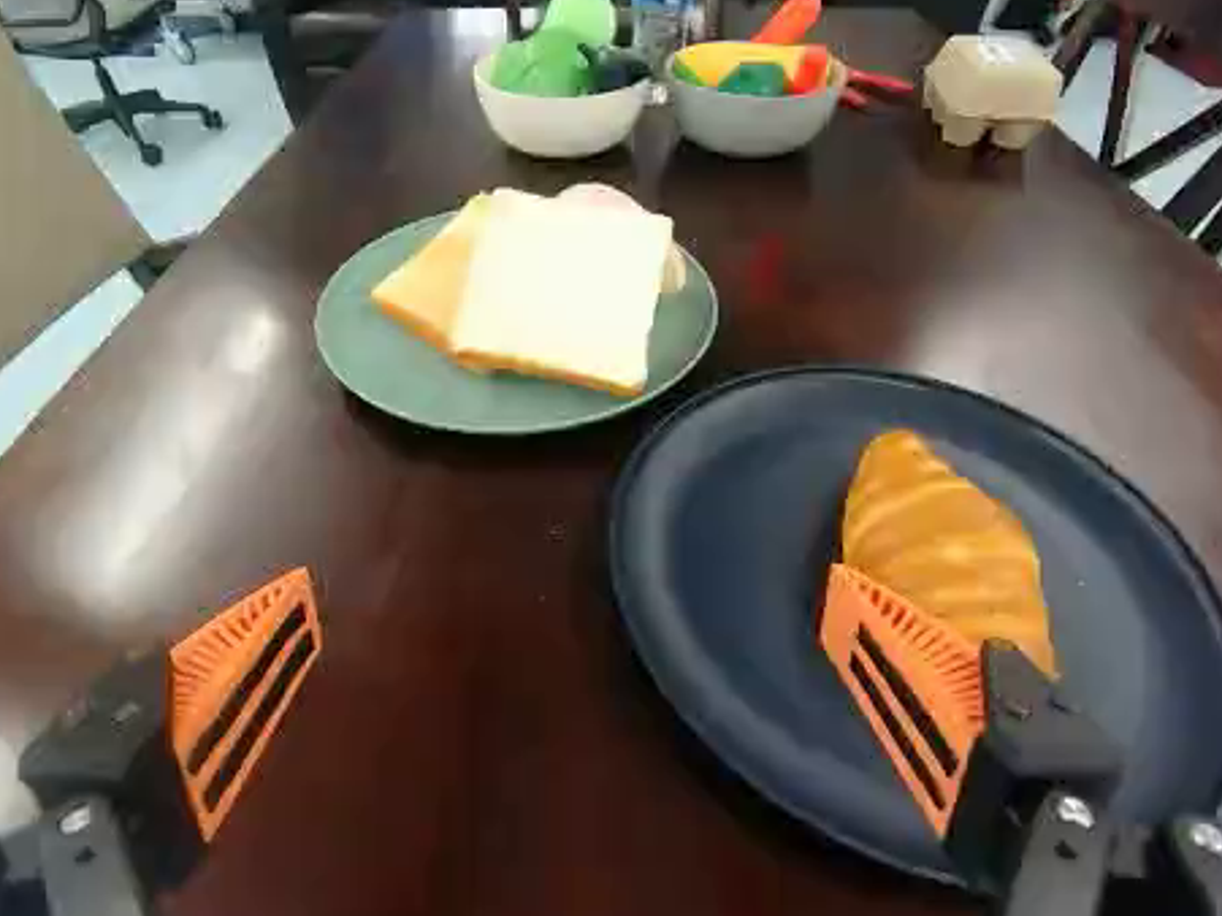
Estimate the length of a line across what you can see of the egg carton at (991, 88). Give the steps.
Physical size: about 10.3 cm
Edges: (991, 33), (991, 142)
Apparent size = 142 - 33 = 109 px
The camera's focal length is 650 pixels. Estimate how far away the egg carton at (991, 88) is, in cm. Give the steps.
Depth = focal length * physical size / apparent size = 650 * 10.3 / 109 = 61.4 cm
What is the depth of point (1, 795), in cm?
22.9
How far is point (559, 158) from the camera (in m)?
0.61
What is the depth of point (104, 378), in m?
0.40
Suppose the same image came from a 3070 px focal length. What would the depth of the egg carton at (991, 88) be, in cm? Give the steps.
Depth = focal length * physical size / apparent size = 3070 * 10.3 / 109 = 290.1 cm
